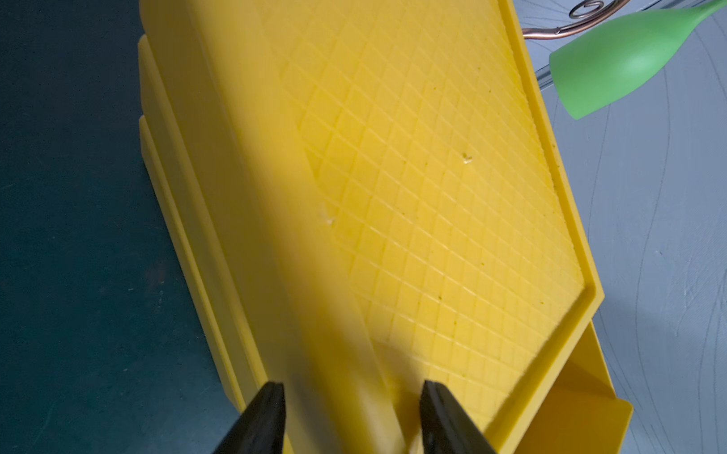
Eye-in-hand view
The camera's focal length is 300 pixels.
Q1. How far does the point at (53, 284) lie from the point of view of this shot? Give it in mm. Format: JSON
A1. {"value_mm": 199}

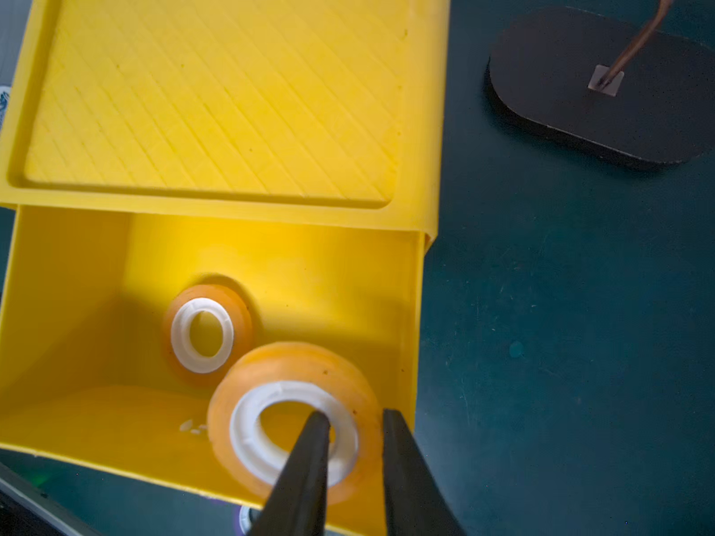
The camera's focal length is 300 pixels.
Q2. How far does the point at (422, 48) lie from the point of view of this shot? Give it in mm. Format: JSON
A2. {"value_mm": 112}

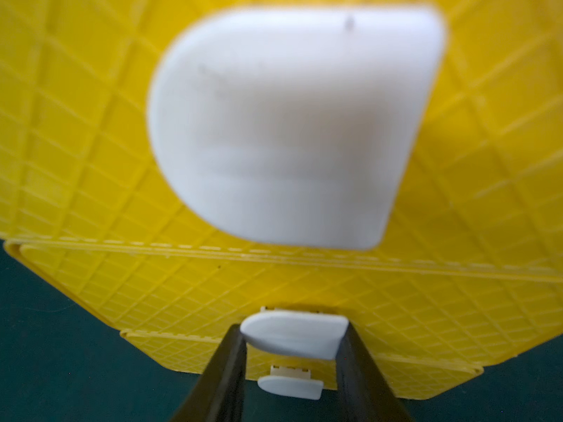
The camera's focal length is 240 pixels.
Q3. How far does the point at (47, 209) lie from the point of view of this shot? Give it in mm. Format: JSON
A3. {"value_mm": 67}

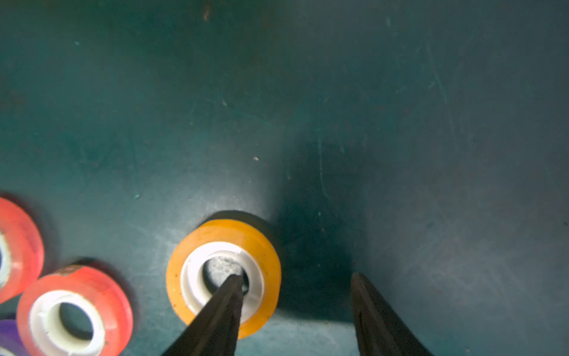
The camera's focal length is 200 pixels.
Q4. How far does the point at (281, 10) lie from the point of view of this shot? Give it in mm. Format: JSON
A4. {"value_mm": 88}

